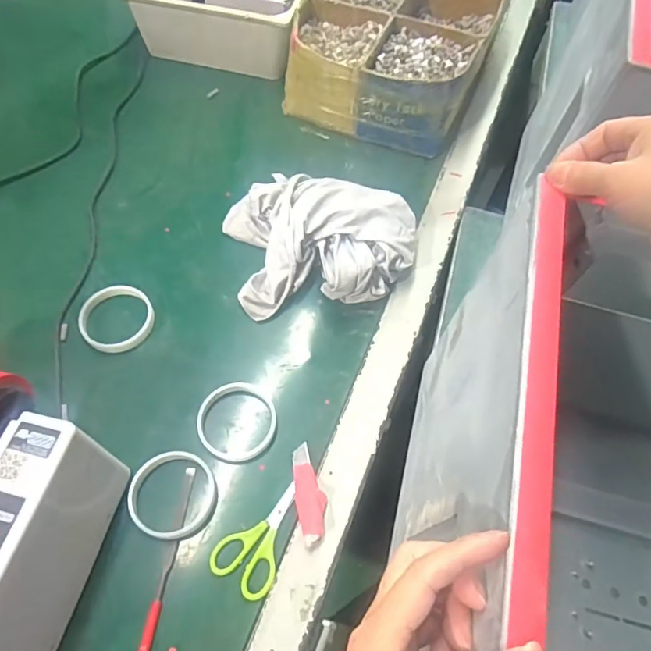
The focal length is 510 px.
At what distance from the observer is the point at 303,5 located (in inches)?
29.85

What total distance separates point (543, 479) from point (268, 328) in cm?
42.6

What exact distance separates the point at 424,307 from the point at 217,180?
0.351 meters

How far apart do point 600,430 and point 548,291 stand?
38.2cm

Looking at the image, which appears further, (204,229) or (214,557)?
(204,229)

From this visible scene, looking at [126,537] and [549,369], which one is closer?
[549,369]

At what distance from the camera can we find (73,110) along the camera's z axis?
80.0 cm

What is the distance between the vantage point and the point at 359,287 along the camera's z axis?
596 mm

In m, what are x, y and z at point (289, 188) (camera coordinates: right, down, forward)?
(-0.047, -0.177, 0.654)

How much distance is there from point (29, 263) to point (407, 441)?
53.5cm

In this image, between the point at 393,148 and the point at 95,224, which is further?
the point at 393,148

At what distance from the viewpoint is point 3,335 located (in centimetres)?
60.8

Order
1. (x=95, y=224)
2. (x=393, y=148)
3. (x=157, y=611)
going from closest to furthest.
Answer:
(x=157, y=611)
(x=95, y=224)
(x=393, y=148)

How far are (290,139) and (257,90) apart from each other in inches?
4.81

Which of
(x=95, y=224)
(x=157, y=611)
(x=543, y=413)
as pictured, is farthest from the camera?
(x=95, y=224)

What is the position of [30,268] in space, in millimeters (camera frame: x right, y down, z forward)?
(-387, -74, 663)

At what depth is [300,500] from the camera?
20.06 inches

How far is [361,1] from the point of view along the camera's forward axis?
762mm

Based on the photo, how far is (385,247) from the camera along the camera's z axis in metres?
0.597

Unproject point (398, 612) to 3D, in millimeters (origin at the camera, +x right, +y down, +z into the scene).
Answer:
(30, 120, 211)

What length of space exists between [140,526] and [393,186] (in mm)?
542

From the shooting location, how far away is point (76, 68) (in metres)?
0.832

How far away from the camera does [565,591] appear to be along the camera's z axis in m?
0.498
